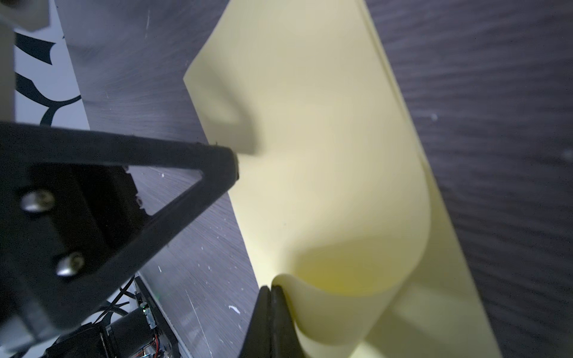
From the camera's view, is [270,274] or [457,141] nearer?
[457,141]

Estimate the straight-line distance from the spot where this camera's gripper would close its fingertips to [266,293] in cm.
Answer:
1.0

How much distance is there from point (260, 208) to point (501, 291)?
88 mm

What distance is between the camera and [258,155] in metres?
0.097

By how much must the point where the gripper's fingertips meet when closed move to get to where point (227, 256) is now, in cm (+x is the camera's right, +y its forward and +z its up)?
(-3.4, 5.4, -0.2)

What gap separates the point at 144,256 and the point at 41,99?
623mm

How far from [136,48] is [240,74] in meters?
0.140

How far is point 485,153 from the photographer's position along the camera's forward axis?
0.048m

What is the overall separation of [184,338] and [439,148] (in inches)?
15.13

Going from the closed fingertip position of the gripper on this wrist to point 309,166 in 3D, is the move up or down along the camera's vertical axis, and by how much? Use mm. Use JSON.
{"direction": "up", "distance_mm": 56}

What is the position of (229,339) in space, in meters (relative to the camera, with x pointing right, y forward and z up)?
(-0.041, 0.182, -0.135)

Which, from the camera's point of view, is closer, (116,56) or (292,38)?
(292,38)

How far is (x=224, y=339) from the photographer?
0.627 ft

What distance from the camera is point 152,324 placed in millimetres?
368

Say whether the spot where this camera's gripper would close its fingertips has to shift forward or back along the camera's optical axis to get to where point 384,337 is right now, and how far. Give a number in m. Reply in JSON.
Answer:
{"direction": "back", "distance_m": 0.021}

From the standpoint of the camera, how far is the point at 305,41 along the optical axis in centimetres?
6.6

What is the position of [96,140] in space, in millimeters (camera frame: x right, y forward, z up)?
(-59, 66, 12)

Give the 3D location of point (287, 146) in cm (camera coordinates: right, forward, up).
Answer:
(0.5, 8.2, 1.3)

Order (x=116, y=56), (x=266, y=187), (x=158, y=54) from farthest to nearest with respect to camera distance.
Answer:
(x=116, y=56)
(x=158, y=54)
(x=266, y=187)

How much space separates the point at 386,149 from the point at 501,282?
0.137ft

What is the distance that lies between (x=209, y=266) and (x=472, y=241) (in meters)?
0.173

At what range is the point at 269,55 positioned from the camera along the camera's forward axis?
0.077m

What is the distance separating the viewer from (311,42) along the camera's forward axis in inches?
2.55

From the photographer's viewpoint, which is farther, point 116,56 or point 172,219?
point 116,56

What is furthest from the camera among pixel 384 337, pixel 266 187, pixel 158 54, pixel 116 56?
pixel 116 56

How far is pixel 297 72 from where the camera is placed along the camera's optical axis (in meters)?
0.070

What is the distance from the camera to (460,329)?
0.058m
